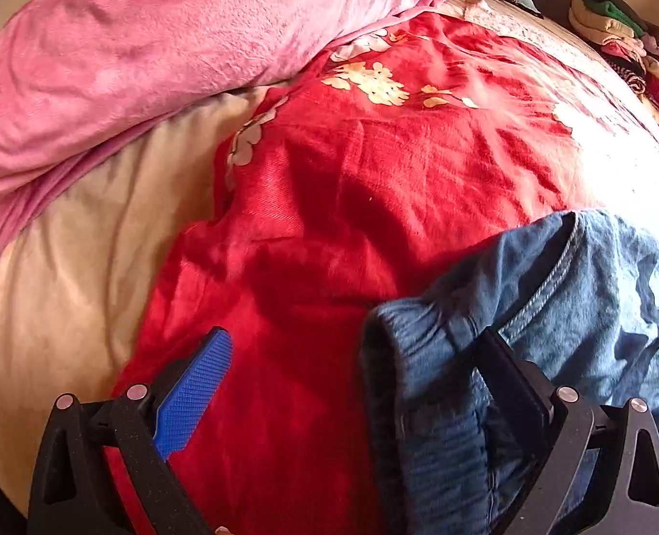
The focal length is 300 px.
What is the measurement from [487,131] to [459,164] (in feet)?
0.138

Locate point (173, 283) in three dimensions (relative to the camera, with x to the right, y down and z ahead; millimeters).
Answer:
(-74, 8, 128)

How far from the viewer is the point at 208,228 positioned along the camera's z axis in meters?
0.129

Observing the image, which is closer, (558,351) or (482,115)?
(558,351)

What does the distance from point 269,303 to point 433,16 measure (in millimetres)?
517

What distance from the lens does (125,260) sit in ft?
0.467

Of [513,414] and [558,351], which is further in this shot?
[558,351]

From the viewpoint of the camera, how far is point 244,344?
0.119 meters

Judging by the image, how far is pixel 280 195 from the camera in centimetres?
12.8

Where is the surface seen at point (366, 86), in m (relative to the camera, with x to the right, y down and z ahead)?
(0.023, -0.117, 0.166)

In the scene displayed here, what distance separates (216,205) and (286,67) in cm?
15.7

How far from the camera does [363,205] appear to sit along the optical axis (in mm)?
125

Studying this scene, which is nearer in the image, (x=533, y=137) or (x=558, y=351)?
(x=558, y=351)

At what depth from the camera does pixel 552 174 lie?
144 millimetres

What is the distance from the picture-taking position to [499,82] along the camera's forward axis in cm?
22.3

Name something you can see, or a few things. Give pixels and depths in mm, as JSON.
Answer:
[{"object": "denim", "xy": [593, 308], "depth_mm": 102}, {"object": "elastic waistband", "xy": [390, 376], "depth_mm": 102}]

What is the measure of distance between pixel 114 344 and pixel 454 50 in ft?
1.373

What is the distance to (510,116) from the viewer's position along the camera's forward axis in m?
0.183
